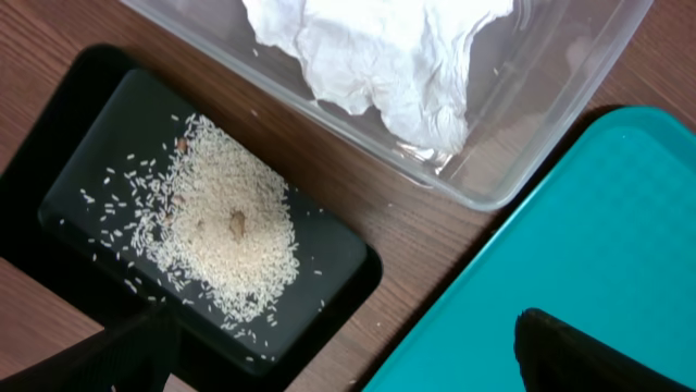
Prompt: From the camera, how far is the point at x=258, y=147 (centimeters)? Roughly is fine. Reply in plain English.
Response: It's roughly 29 centimeters from the lens.

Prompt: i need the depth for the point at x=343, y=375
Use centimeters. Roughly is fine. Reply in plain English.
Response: It's roughly 33 centimeters from the lens.

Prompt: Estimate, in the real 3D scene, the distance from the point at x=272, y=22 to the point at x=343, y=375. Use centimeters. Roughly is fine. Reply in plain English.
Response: That's roughly 30 centimeters.

